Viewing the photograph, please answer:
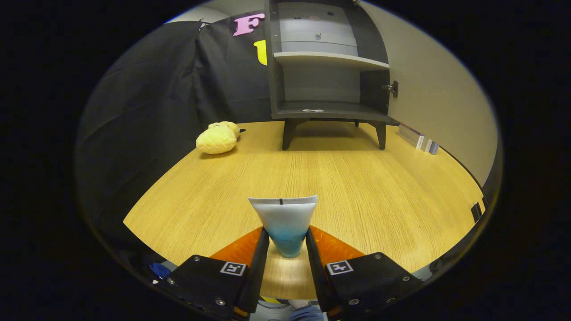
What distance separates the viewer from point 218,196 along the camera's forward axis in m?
0.263

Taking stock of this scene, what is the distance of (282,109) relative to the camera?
37.6 cm

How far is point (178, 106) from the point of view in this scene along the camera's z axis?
615 mm

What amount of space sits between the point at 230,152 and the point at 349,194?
0.373m

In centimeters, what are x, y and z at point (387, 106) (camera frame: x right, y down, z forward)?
(28.2, -19.7, 31.5)

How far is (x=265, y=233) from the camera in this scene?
123 millimetres

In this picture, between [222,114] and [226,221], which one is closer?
[226,221]

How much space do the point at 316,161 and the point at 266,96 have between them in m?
0.649

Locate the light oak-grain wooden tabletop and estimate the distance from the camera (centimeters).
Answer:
[357, 187], 25.6 centimeters

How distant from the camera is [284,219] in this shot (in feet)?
0.336

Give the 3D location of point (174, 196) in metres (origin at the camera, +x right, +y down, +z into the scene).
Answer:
(-0.272, 0.083, 0.262)

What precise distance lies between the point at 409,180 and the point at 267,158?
1.173 feet

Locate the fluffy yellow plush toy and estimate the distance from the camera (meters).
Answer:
(217, 138), 0.379 meters

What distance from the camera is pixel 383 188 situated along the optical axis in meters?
0.241

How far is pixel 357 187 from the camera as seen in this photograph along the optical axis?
0.256m

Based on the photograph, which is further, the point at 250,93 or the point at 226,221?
the point at 250,93

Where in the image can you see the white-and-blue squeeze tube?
[285, 223]

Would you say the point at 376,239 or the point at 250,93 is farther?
the point at 250,93

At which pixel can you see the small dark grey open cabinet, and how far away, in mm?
[328, 71], 458 mm

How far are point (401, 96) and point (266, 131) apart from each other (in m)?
0.512

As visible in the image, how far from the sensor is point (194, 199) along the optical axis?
0.255 meters
